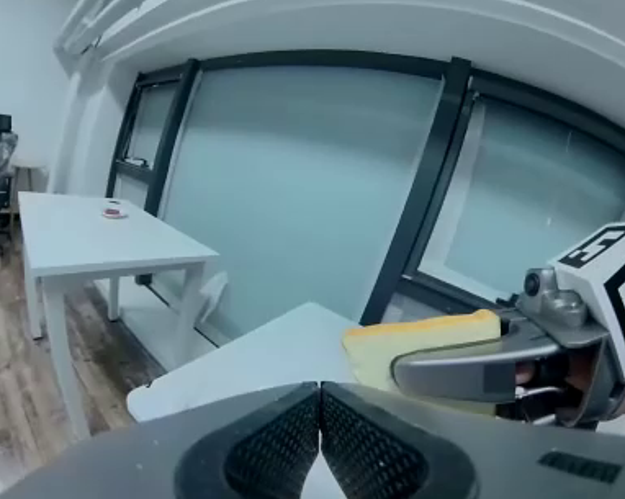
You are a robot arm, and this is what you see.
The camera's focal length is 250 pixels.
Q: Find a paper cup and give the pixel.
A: I can't answer that: there isn't a paper cup in the photo.
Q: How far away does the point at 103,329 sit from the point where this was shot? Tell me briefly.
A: Roughly 119.8 cm.
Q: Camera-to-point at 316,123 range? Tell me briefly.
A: It's about 108.0 cm away.
